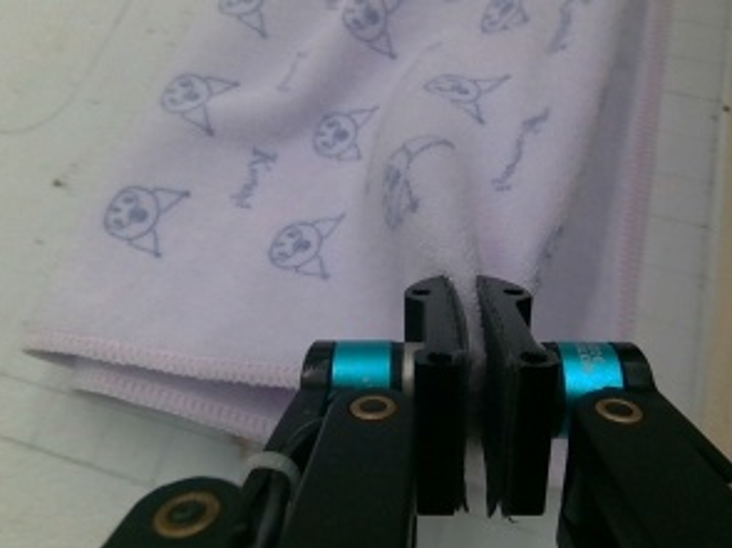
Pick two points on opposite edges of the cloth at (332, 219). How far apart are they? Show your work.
True span ≈ 20.0 cm
Opposite edges: (85, 219), (641, 219)
Span in the image = 641 - 85 = 556 px
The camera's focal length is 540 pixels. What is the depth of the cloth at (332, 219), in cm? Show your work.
Depth = focal length · true span / span in the image = 540 · 20.0 / 556 = 19.4 cm
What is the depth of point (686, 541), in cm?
5.2
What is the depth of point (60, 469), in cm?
18.2
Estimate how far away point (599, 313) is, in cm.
18.2
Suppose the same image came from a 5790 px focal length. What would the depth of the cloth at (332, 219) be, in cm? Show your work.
Depth = focal length · true span / span in the image = 5790 · 20.0 / 556 = 208.3 cm
